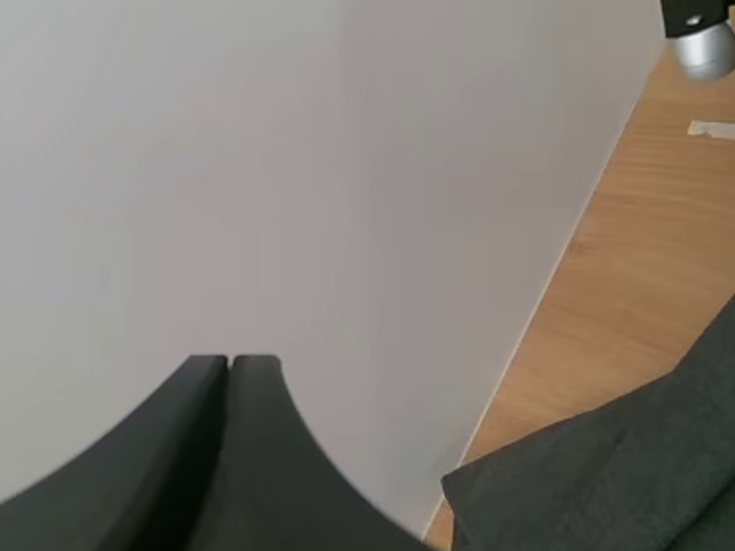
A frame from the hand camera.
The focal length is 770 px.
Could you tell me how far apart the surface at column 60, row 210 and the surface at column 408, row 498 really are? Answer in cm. 34.5 centimetres
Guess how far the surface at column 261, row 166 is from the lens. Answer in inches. 18.1 inches
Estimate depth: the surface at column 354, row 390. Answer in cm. 54.6 centimetres
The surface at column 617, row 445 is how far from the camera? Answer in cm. 51.5 centimetres
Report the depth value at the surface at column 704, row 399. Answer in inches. 19.1 inches
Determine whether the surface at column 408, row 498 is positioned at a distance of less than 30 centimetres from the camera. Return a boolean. false
